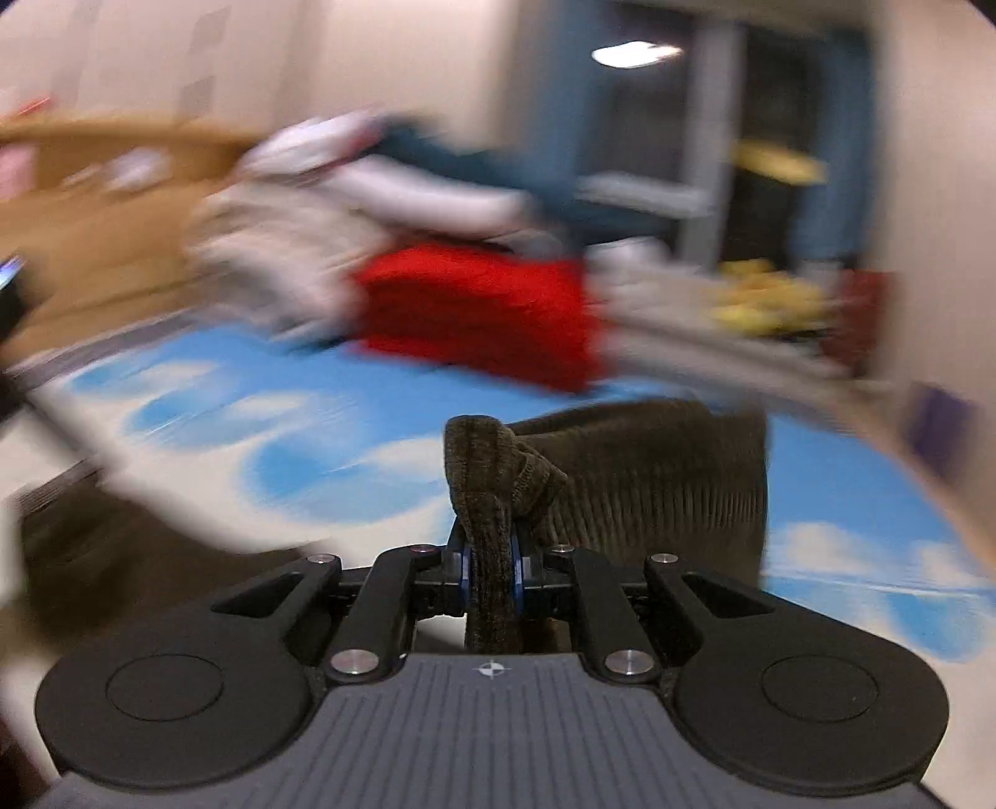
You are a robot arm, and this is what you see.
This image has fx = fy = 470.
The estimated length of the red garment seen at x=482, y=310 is 53 centimetres.
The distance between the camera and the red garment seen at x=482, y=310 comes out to 98 centimetres.
